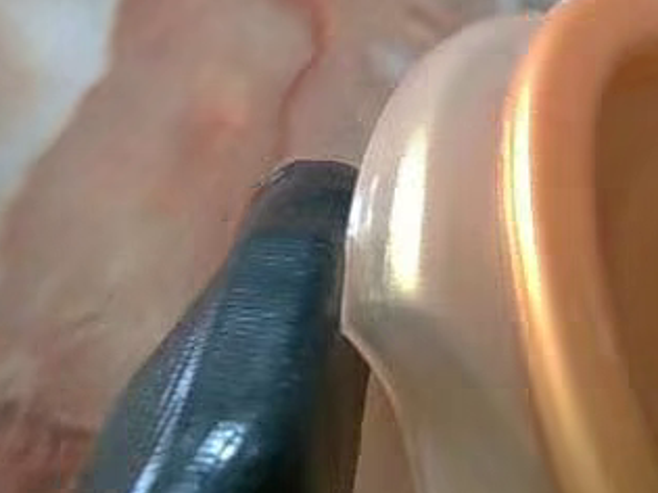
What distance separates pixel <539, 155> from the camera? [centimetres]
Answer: around 7.4 cm
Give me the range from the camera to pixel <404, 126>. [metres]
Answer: around 0.086 m
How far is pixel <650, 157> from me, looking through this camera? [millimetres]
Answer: around 103 mm
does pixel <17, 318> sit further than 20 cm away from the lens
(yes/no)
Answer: no
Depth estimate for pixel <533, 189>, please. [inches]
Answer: around 2.8 in
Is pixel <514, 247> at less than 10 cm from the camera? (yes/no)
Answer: yes
